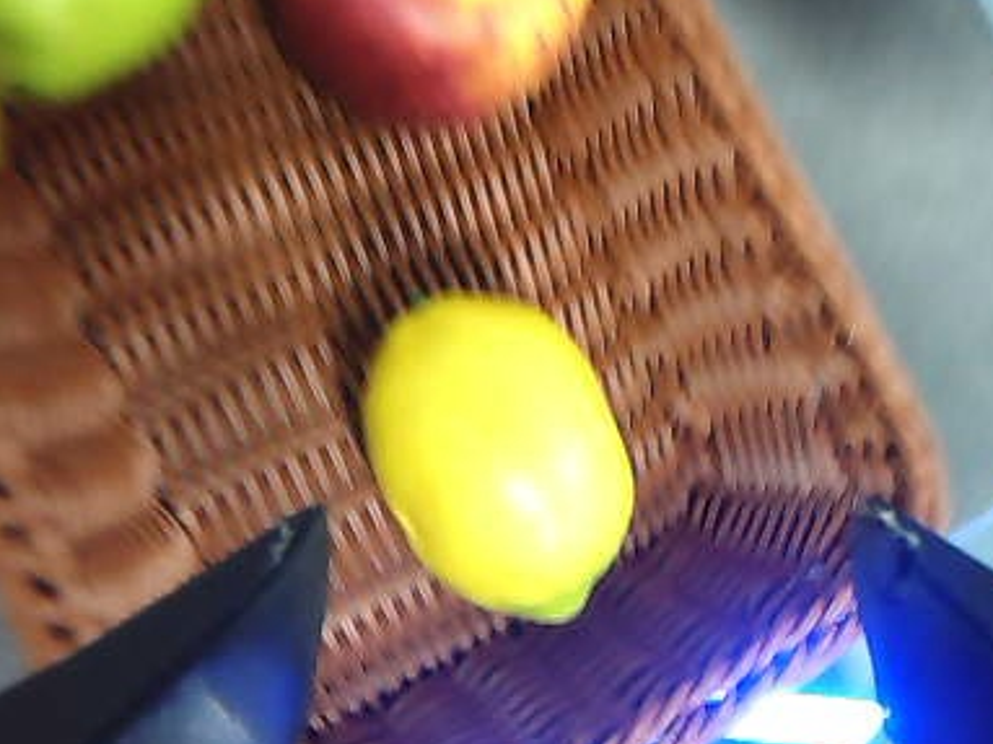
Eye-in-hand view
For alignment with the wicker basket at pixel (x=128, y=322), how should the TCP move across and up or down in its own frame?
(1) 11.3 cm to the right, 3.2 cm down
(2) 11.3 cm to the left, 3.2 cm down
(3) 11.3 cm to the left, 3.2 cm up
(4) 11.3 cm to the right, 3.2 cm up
(2) 11.3 cm to the left, 3.2 cm down
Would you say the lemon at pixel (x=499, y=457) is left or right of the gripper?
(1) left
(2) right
(1) left
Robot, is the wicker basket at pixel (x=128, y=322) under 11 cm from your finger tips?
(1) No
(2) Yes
(1) No
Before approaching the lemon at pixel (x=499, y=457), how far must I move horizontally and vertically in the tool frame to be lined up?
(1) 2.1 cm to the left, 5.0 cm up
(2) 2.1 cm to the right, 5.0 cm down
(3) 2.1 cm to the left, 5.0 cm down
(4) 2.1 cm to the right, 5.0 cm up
(3) 2.1 cm to the left, 5.0 cm down
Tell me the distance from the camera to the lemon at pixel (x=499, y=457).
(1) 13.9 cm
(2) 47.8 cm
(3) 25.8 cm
(3) 25.8 cm
